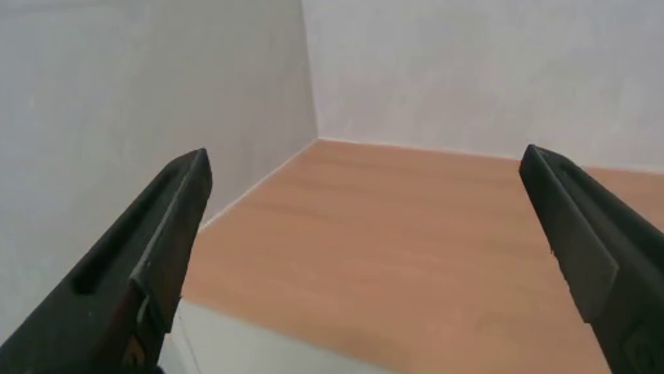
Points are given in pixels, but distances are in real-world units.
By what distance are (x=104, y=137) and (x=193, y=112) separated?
0.592 ft

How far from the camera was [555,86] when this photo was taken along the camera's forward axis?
2.670 ft

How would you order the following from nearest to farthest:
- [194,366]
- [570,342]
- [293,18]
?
[570,342], [194,366], [293,18]

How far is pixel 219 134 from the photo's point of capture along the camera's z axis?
818 millimetres

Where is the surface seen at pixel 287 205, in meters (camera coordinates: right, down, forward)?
(-0.087, 0.035, 0.837)

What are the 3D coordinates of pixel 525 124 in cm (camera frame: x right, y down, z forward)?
(40.9, -13.3, 87.6)

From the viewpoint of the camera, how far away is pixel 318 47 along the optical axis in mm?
1006

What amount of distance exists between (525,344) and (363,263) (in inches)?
9.80

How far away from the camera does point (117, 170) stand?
635 millimetres

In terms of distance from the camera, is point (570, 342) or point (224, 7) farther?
point (224, 7)

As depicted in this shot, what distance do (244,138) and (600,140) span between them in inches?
28.47

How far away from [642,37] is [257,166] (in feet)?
2.526

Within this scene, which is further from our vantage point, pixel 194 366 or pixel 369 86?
pixel 369 86

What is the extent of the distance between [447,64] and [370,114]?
223 mm

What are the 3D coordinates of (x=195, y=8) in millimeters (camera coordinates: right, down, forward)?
(-228, -301, 705)

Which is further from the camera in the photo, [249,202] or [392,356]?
[249,202]

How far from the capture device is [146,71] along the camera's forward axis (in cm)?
64.6

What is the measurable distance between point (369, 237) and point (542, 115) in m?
0.458

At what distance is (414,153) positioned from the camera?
3.291 ft

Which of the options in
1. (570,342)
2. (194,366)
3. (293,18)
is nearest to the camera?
(570,342)

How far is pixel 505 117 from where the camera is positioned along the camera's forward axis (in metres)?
0.887

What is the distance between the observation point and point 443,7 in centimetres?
83.6

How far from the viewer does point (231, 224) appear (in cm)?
78.9
